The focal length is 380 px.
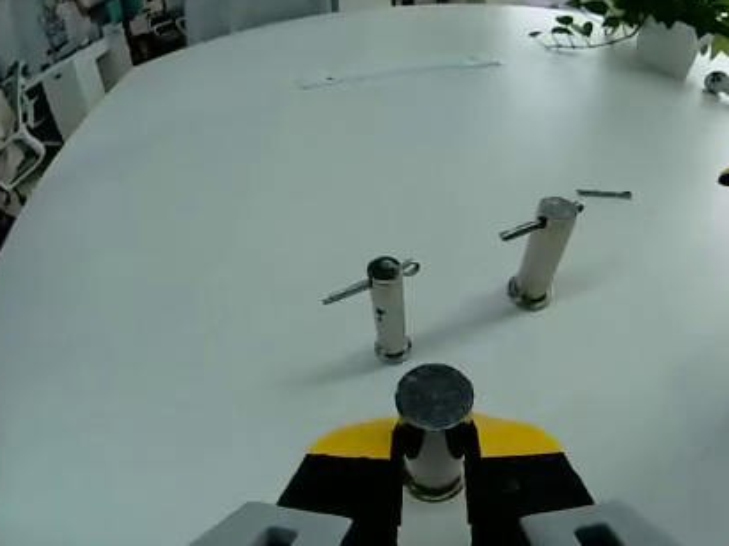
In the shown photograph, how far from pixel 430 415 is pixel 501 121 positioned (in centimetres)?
33.7

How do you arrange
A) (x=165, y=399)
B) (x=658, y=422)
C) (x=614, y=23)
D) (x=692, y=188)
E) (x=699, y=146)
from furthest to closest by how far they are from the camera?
1. (x=614, y=23)
2. (x=699, y=146)
3. (x=692, y=188)
4. (x=165, y=399)
5. (x=658, y=422)

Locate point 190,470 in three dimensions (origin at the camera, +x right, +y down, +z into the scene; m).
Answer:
(-0.089, 0.096, 0.152)

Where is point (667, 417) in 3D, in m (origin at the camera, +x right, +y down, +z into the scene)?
(0.151, 0.079, 0.136)

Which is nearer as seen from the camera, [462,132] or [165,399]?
[165,399]

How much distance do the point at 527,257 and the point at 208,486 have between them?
197mm

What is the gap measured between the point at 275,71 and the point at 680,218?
55.5 cm

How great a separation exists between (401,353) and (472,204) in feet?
0.427

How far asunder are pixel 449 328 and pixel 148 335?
18.4 cm

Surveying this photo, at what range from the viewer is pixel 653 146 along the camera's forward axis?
11.96 inches

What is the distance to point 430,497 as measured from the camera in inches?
5.28

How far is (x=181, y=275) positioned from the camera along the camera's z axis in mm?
239

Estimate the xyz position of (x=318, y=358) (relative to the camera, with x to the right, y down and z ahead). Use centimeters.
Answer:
(-2.4, 4.4, 18.9)

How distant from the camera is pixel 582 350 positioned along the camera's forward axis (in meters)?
0.172

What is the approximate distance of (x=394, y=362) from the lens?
0.184 meters

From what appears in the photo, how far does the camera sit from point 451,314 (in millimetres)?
198

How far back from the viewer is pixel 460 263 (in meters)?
0.222

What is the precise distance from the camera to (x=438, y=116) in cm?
35.3

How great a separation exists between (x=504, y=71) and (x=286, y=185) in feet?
1.194

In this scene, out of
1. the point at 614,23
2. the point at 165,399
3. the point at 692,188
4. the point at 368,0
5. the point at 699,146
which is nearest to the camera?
the point at 165,399

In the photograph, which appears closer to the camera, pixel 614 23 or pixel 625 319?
pixel 625 319

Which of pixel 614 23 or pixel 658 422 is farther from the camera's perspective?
pixel 614 23

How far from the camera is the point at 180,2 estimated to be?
3582 millimetres
